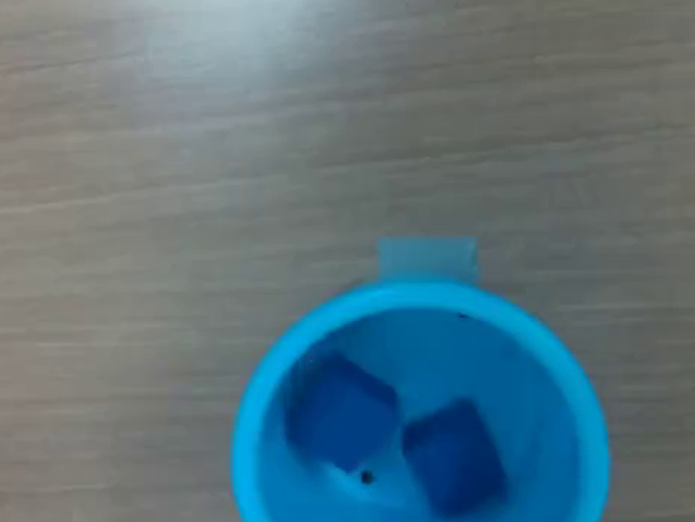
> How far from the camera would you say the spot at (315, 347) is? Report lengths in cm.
Roughly 29.8 centimeters.
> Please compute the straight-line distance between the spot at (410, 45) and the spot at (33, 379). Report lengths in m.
~0.173 meters
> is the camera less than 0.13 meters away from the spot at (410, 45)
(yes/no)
No.
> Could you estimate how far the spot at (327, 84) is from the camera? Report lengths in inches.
Estimated at 11.8 inches.
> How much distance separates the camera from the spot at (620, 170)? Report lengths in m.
0.298 meters or so.
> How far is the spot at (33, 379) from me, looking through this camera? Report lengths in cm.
Its depth is about 32.0 centimeters.
